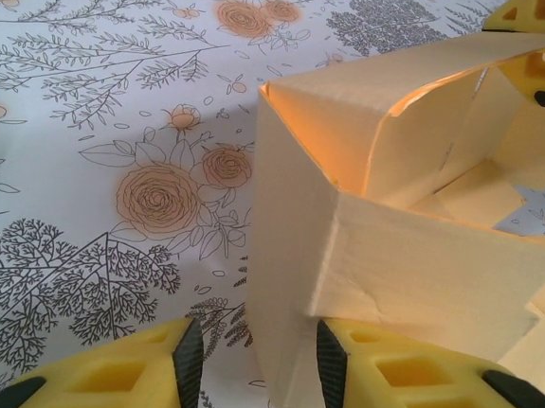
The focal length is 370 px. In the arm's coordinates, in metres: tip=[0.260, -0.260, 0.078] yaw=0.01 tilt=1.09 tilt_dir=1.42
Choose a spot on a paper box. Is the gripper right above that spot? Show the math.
Paper box: pixel (361, 154)
Spot straight below the gripper: (214, 378)
Error right in the image ≈ 0.010 m
Error up in the image ≈ 0.028 m
Image right, in the arm's axes = (cos(yaw), sin(yaw)) = (cos(0.01), sin(0.01)) = (1.000, 0.010)
Image up, in the arm's axes = (-sin(yaw), cos(yaw)) = (-0.010, 1.000)
Move = error right × image right + error up × image up = 0.010 × (1.000, 0.010) + 0.028 × (-0.010, 1.000) = (0.010, 0.028) m
Target = tip + move = (0.260, -0.260) + (0.010, 0.028) = (0.270, -0.232) m
Distance to move = √(0.010² + 0.028²) = 0.030 m
Lined up (within 0.02 m)? 0.030 ≥ 0.02, so no
